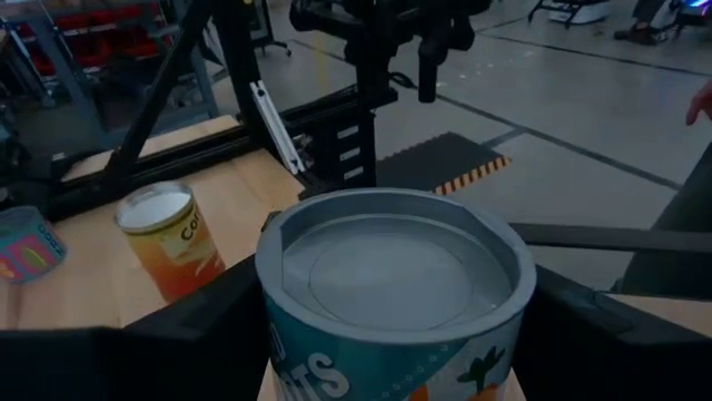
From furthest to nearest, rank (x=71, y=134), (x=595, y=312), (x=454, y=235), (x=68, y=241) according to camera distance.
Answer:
1. (x=71, y=134)
2. (x=68, y=241)
3. (x=454, y=235)
4. (x=595, y=312)

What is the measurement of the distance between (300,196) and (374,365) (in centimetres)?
41.8

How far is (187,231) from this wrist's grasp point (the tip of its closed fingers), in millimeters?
268

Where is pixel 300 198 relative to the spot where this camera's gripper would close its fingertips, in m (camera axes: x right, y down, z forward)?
(-0.085, -0.026, 0.360)

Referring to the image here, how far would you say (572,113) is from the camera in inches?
97.70

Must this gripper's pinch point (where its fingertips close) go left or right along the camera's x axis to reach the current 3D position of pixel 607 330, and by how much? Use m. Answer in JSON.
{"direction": "right", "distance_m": 0.032}

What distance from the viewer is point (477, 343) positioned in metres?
0.065

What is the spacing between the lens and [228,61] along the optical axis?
0.513m

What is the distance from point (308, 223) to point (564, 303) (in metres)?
0.065

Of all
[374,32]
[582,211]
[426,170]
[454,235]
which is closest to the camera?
[454,235]

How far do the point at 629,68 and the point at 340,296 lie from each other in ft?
13.016

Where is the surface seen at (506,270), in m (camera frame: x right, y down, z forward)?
(0.038, 0.017, 0.091)

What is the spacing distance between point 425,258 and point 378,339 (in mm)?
37

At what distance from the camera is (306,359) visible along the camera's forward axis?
0.070 meters

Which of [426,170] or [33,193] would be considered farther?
[426,170]

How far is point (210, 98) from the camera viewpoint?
80.70 inches

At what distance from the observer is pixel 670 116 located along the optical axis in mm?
2355

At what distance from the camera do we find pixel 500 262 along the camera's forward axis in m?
0.096

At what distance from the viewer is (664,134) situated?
218.2cm

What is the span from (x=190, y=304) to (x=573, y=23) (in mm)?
5370

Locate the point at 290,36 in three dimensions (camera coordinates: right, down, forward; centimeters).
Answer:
(-85.3, -212.2, 454.3)

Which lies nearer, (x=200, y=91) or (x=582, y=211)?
(x=582, y=211)

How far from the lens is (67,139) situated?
2644 millimetres

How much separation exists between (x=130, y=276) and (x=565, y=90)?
125.98 inches

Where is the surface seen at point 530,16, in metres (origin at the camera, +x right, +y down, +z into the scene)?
(2.179, -2.379, 4.526)

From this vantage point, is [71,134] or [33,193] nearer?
[33,193]

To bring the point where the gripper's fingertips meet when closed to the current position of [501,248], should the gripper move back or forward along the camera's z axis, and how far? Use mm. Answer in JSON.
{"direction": "back", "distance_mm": 19}
